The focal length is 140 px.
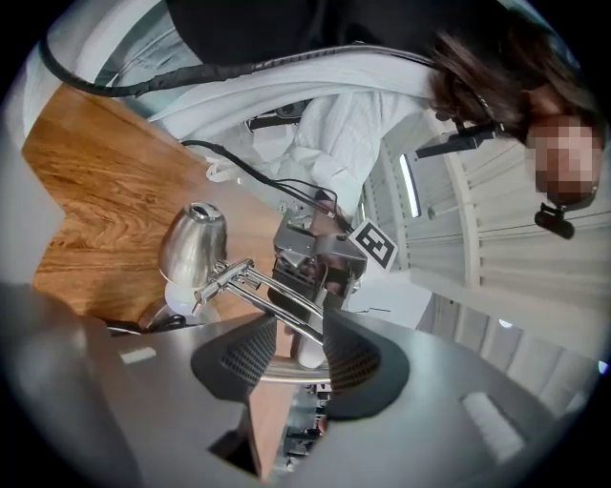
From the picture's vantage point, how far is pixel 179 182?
185 millimetres

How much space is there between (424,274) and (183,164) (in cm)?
339.1

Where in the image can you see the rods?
(285, 315)

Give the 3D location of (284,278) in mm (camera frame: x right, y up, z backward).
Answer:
(-25, -53, -199)

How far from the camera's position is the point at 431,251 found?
86.30 inches

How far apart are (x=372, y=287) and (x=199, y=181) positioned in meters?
3.458

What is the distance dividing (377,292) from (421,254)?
1.264 m

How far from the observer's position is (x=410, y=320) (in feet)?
9.719

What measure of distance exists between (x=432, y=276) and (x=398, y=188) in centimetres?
233.0

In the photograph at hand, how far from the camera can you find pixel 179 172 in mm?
179

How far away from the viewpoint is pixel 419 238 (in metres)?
2.550

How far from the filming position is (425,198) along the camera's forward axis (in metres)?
2.203

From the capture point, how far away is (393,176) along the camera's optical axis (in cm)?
327.4

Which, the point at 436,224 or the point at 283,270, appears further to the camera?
the point at 436,224

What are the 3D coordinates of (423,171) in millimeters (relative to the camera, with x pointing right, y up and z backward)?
(2263, 1316, -2088)

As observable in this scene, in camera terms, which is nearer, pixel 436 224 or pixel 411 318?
pixel 436 224

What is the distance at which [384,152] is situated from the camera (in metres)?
3.485

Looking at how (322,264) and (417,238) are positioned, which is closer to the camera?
(322,264)
